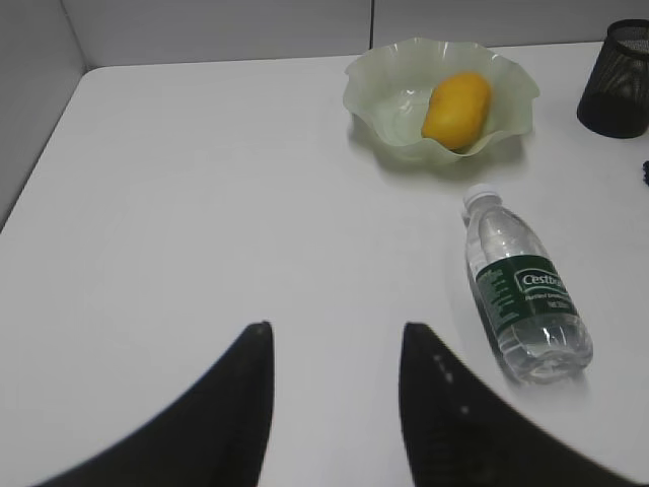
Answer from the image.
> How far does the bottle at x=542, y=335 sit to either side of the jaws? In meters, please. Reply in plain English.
Something like 0.143m to the right.
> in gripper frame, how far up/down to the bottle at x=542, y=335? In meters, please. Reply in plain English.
Move the gripper 0.115m down.
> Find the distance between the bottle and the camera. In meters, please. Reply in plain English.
Looks like 0.339m.
